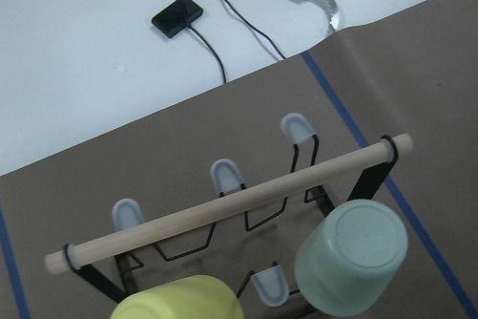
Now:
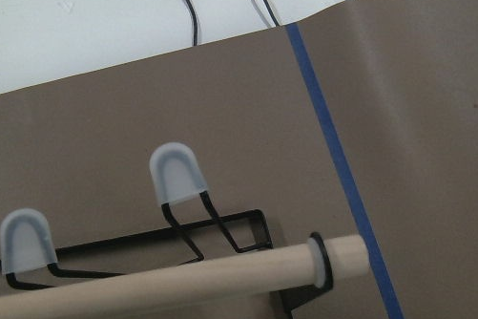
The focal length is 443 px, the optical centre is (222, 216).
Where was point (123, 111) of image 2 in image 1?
[198, 128]
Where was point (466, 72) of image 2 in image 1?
[430, 64]
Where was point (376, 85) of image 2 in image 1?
[371, 82]
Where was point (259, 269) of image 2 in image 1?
[360, 155]
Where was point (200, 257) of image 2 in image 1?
[277, 216]
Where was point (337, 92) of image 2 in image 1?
[346, 91]
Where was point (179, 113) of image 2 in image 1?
[239, 123]
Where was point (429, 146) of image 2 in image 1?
[417, 116]
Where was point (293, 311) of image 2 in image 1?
hidden
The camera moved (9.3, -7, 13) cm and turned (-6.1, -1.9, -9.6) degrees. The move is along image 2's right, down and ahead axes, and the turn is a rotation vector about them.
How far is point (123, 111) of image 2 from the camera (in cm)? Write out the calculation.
Same point in image 1: (198, 128)
Lens distortion: small
Without the rotation = (198, 128) rotated by (6.1, 1.9, 9.6) degrees = (232, 76)
Shift in x = 232 - 123 = 109 px
Pixels from centre = 232 - 222 = 10 px
Depth = (focal length * move right - pixels from centre * move ahead) / shift = (443 * 9.3 - 10 * 13) / 109 = (4119.9 - 130) / 109 = 3989.9 / 109 = 36.6 cm
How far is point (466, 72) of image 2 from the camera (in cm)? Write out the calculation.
Same point in image 1: (430, 64)
Lens distortion: small
Without the rotation = (430, 64) rotated by (6.1, 1.9, 9.6) degrees = (485, 47)
Shift in y = 47 - 72 = -25 px
Pixels from centre = 47 - 216 = -169 px
Depth = (focal length * move down - pixels from centre * move ahead) / shift = (443 * (-7) - (-169) * 13) / (-25) = (-3101 - (-2197)) / (-25) = -904 / (-25) = 36.2 cm
